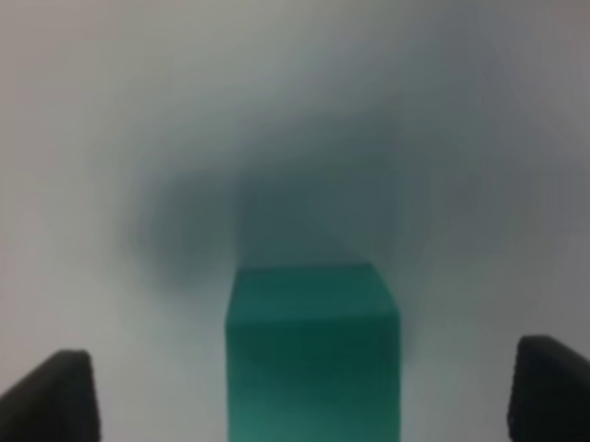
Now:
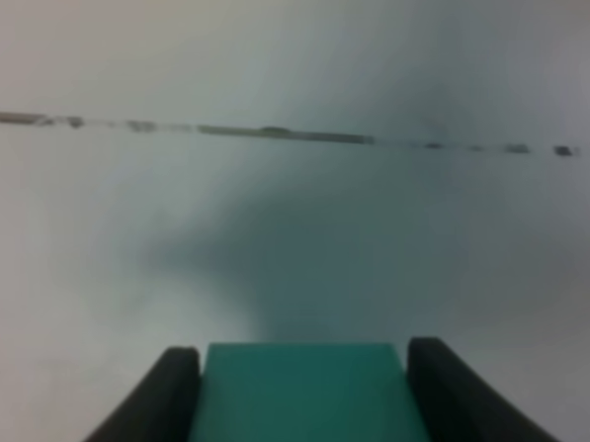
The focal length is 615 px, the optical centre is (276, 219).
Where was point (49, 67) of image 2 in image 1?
out of view
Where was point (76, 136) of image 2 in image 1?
out of view
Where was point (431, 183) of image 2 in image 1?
out of view
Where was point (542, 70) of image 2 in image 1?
out of view
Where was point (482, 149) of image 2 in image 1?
out of view
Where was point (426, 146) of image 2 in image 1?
out of view
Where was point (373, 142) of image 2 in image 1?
out of view
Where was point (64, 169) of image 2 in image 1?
out of view
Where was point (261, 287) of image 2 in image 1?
out of view
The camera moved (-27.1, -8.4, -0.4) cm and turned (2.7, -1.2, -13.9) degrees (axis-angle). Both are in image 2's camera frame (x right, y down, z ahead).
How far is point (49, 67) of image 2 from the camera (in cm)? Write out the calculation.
Match in image 1: out of view, so can't triangulate
Depth ≈ 16.5 cm
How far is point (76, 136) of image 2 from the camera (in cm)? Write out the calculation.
Match in image 1: out of view, so can't triangulate
Depth ≈ 16.7 cm
